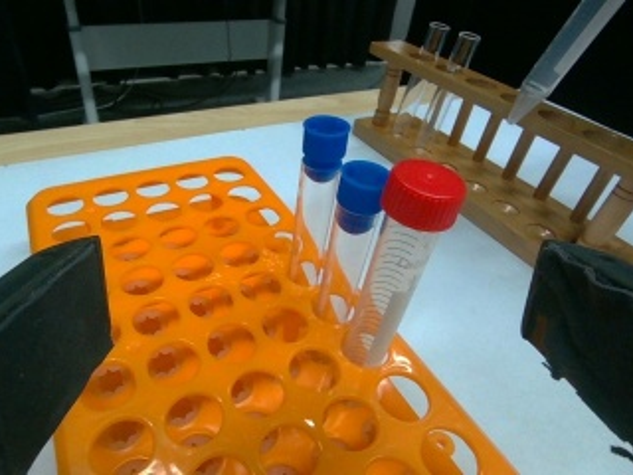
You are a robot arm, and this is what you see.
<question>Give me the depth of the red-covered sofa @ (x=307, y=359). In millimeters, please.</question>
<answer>not in frame</answer>
